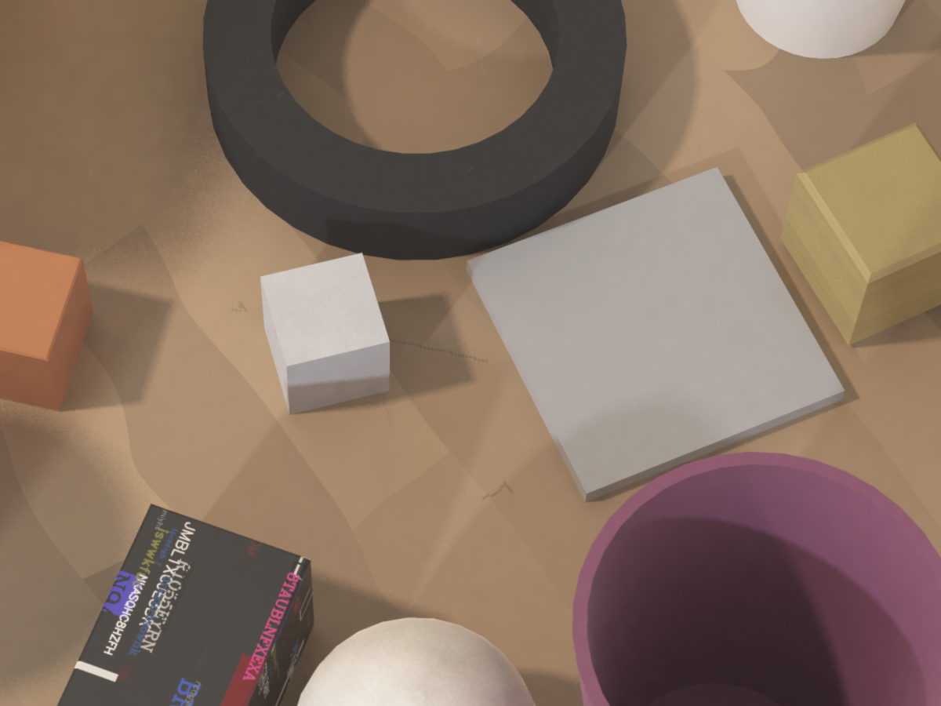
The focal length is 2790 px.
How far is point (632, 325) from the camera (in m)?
0.714
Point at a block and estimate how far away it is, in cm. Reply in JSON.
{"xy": [870, 232], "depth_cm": 69.4}
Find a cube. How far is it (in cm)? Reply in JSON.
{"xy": [325, 333], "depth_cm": 68.7}
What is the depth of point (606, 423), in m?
0.701
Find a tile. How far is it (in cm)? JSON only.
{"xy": [653, 332], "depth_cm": 71.3}
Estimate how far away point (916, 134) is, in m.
0.708
